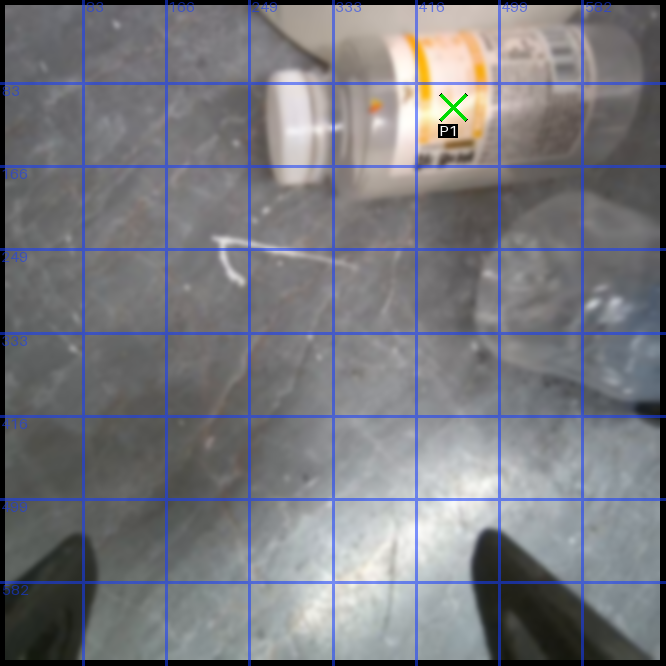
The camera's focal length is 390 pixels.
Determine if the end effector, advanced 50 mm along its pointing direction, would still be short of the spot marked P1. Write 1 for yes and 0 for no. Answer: 1
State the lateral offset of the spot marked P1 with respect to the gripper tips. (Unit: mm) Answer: right: 64
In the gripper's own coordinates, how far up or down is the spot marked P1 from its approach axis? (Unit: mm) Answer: up: 93
